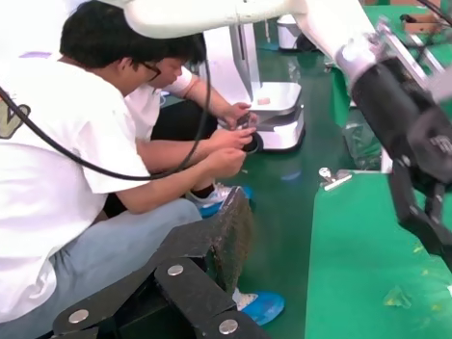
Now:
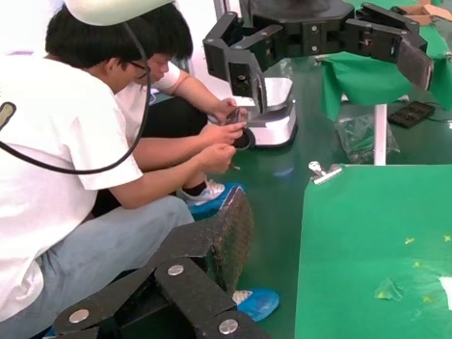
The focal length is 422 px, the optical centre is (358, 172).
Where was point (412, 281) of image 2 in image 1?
[420, 289]
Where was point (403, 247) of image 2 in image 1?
[412, 255]
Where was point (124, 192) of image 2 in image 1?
[132, 196]
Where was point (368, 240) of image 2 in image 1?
[376, 247]
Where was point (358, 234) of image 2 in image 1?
[367, 241]
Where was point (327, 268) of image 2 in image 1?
[335, 274]
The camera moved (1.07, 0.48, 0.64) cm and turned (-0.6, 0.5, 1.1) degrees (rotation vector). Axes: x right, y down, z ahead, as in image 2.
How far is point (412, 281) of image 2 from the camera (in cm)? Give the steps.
Same point in image 1: (420, 289)
Lens distortion: small
Without the rotation = (420, 289) rotated by (0.6, -0.5, -1.1) degrees = (418, 283)
Shift in x = 418 - 412 = 6 px, too small to triangulate
Depth ≈ 67.0 cm
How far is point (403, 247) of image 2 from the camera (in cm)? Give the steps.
Same point in image 1: (412, 255)
Lens distortion: small
Without the rotation = (412, 255) rotated by (0.6, -0.5, -1.1) degrees = (410, 249)
Shift in x = 410 - 403 = 7 px, too small to triangulate
Depth ≈ 73.6 cm
